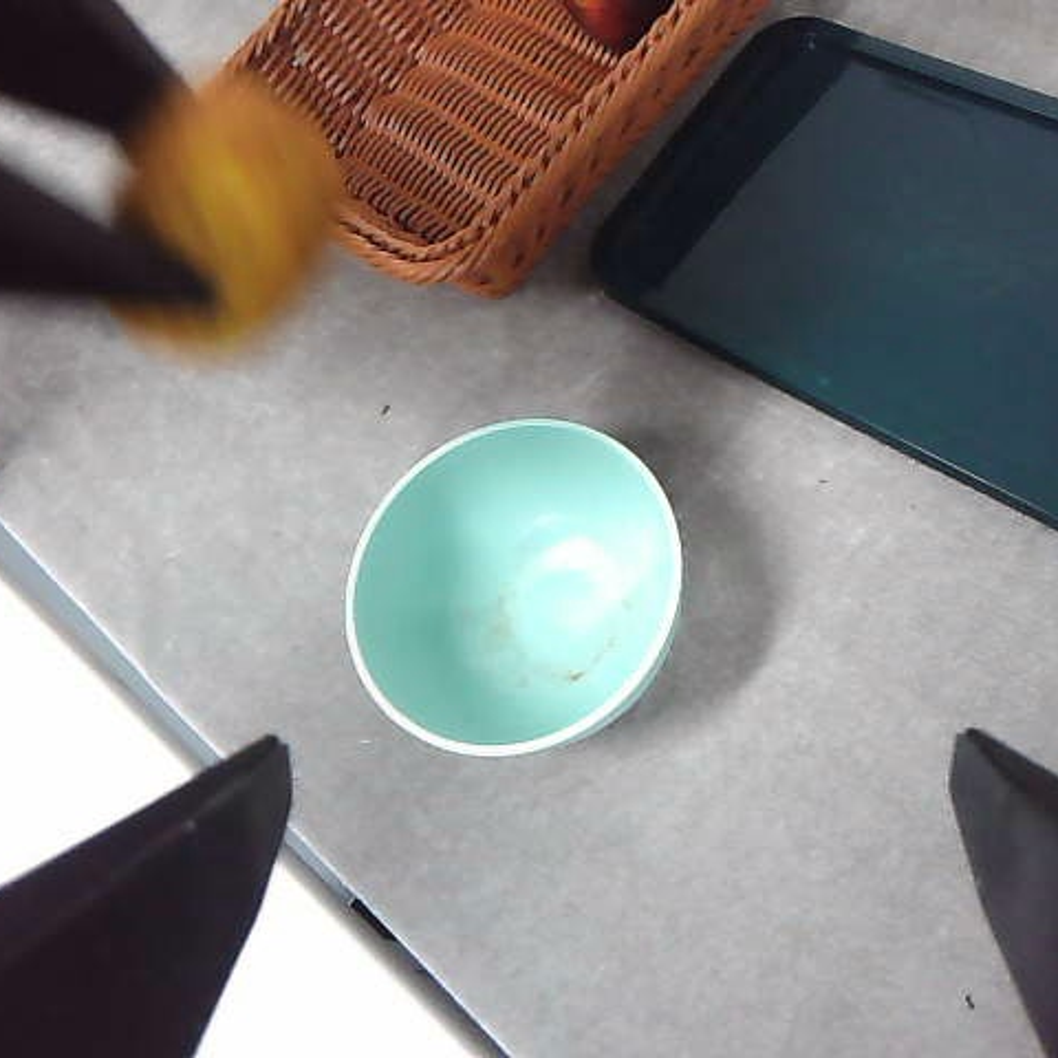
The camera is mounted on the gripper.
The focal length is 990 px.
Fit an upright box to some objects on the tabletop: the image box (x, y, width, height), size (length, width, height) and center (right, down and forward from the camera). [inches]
- mint green bowl: [346, 421, 335, 335]; [4.6, 4.3, 2.3]; [0.1, 0.9, 14.2] in

